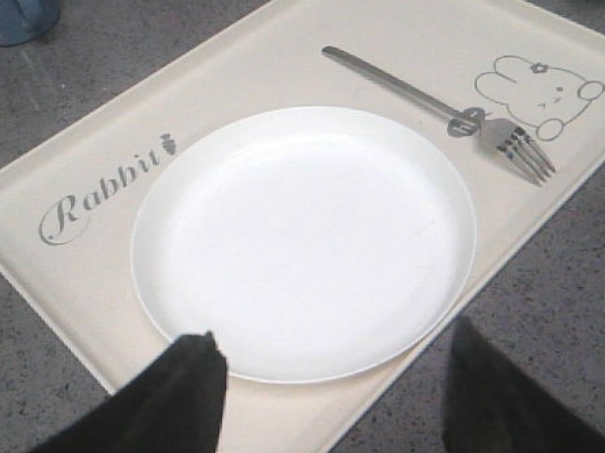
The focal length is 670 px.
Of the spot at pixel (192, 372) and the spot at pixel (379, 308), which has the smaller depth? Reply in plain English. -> The spot at pixel (192, 372).
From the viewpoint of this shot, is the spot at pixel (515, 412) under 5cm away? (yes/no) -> no
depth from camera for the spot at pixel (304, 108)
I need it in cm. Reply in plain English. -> It's 41.5cm away.
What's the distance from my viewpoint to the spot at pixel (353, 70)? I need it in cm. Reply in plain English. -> It's 46.3cm away.
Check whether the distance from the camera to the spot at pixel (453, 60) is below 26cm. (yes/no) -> no
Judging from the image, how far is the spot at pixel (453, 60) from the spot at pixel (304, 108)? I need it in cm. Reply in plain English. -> Around 12.0cm, point to point.
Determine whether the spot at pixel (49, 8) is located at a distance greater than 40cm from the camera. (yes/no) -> yes
